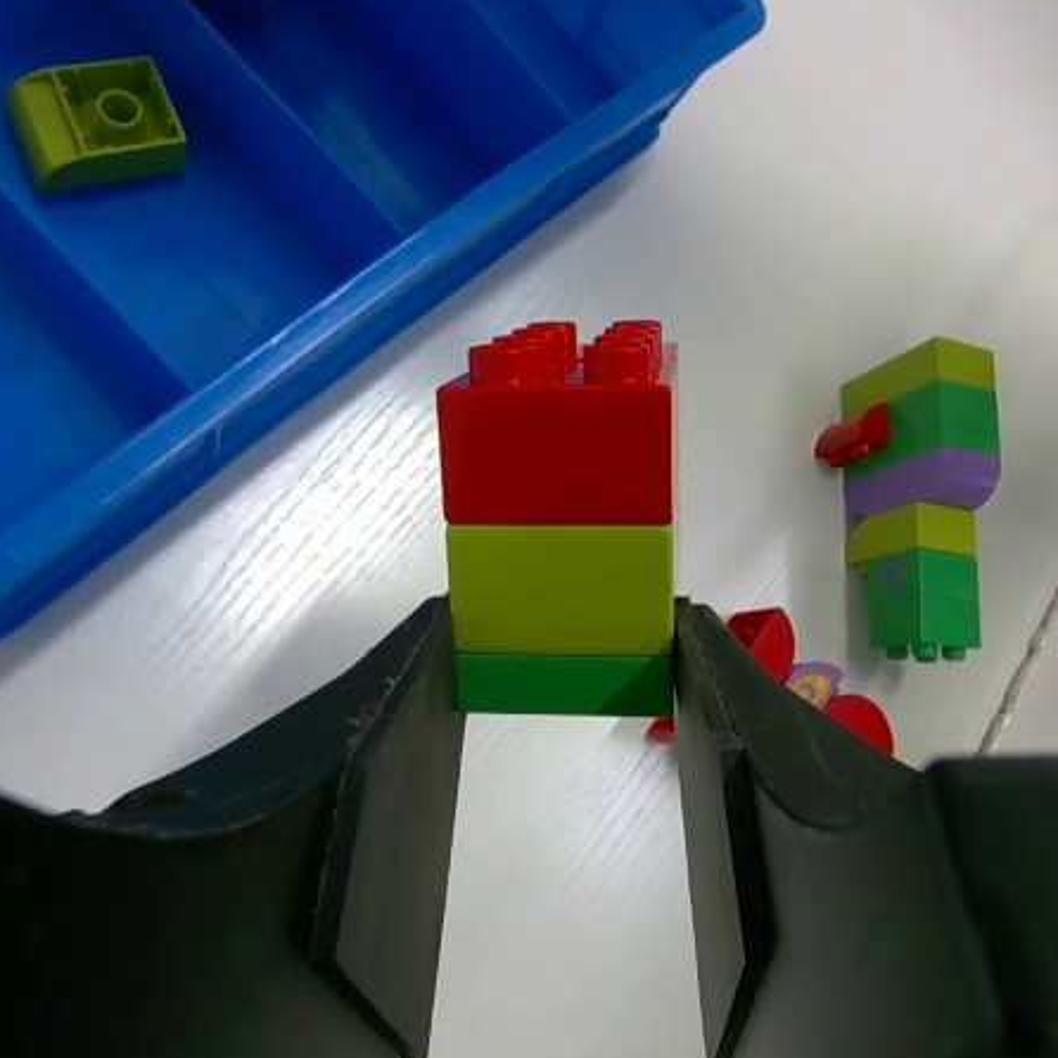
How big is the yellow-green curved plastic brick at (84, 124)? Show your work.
Physical span ~ 4.7 cm
Opposite edges: (19, 135), (173, 110)
Span in the image = sqrt((173 - 19)**2 + (135 - 110)**2) = 156 px
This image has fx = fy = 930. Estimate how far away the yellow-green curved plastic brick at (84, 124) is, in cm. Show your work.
Distance from the camera = focal length * physical span / span in the image = 930 * 4.7 / 156 = 28.0 cm
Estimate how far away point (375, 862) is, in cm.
8.8
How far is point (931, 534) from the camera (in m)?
0.38
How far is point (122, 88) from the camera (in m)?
0.31
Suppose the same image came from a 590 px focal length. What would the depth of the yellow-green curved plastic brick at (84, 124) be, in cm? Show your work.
Distance from the camera = focal length * physical span / span in the image = 590 * 4.7 / 156 = 17.8 cm
